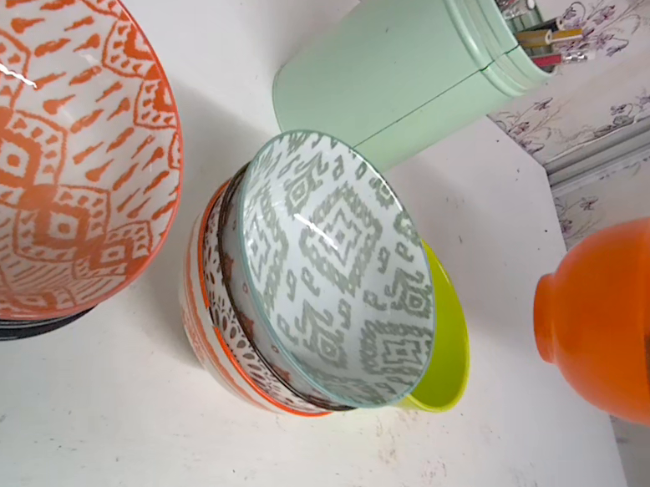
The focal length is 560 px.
The pen cup at column 420, row 63 is approximately 9.7 cm in width.
A ruler laid along the pen cup at column 420, row 63 would read about 15.3 cm.
Measured in 3D, the distance from the grey-green patterned bowl at column 331, row 247 to the pen cup at column 420, row 63 is 12.0 cm.
From the lens, the pen cup at column 420, row 63 is about 32.9 cm away.
